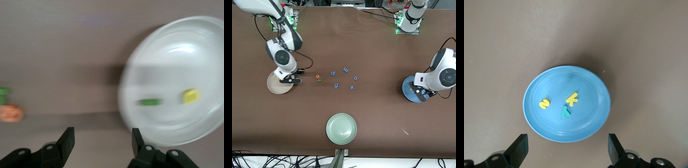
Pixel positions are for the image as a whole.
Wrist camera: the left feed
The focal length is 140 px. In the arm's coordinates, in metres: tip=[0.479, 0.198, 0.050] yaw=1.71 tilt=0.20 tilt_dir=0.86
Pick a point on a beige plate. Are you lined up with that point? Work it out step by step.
Beige plate: pixel (210, 45)
Spot straight below the gripper: (101, 112)
Error right in the picture ≈ 0.167 m
Error up in the picture ≈ 0.103 m
Picture right, in the arm's axes = (cos(yaw), sin(yaw)) = (cos(1.71), sin(1.71)) = (-0.139, 0.990)
Picture up, in the arm's axes = (-sin(yaw), cos(yaw)) = (-0.990, -0.139)
Move = error right · picture right + error up · picture up = 0.167 · (-0.139, 0.990) + 0.103 · (-0.990, -0.139) = (-0.125, 0.151) m
New position = tip + move = (0.479, 0.198) + (-0.125, 0.151) = (0.354, 0.349) m
Distance to move = √((-0.125)² + 0.151²) = 0.196 m
Lined up (within 0.02 m)? 0.196 ≥ 0.02, so no
